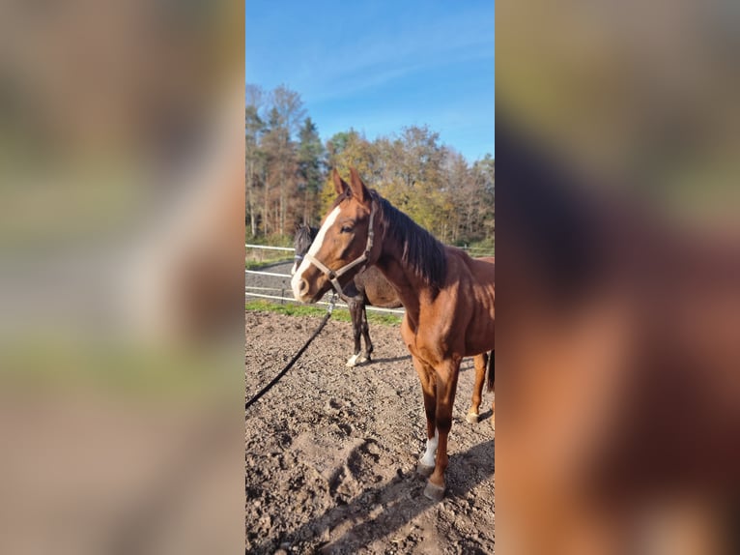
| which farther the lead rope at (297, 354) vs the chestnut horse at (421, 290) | lead rope |
